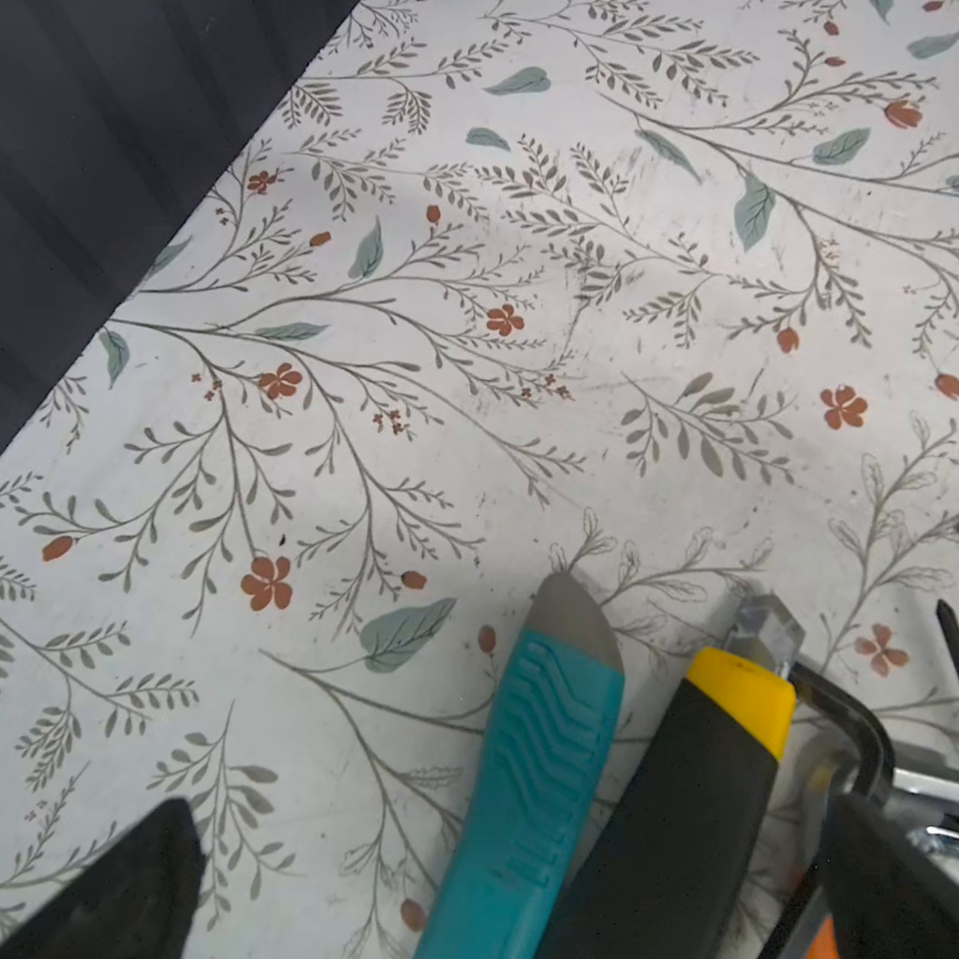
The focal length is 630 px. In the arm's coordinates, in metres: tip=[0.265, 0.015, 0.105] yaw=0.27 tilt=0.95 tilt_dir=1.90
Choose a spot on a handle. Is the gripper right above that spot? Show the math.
Handle: at (646, 907)
Going straight down, the gripper lands at: (524, 834)
Error right in the picture: about 0.030 m
Error up in the picture: about -0.016 m
Picture right, in the arm's axes = (cos(yaw), sin(yaw)) = (cos(0.27), sin(0.27)) = (0.964, 0.267)
Picture up, in the arm's axes = (-sin(yaw), cos(yaw)) = (-0.267, 0.964)
Move = error right * picture right + error up * picture up = 0.030 * (0.964, 0.267) + (-0.016) * (-0.267, 0.964) = (0.033, -0.007) m
New position = tip + move = (0.265, 0.015) + (0.033, -0.007) = (0.298, 0.008) m
Length of the move = sqrt(0.033^2 + (-0.007)^2) = 0.034 m
Lined up (within 0.02 m)? 0.034 >= 0.02, so no
